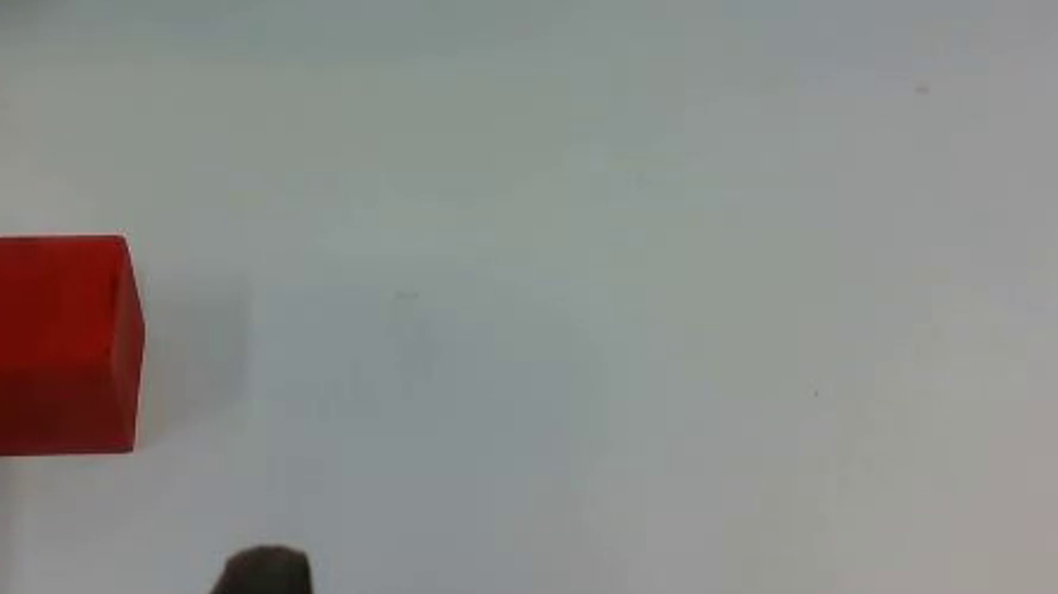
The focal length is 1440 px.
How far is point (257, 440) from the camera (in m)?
0.444
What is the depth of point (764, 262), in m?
0.488
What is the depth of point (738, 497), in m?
0.430
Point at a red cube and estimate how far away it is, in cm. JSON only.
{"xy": [39, 364], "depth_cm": 40.2}
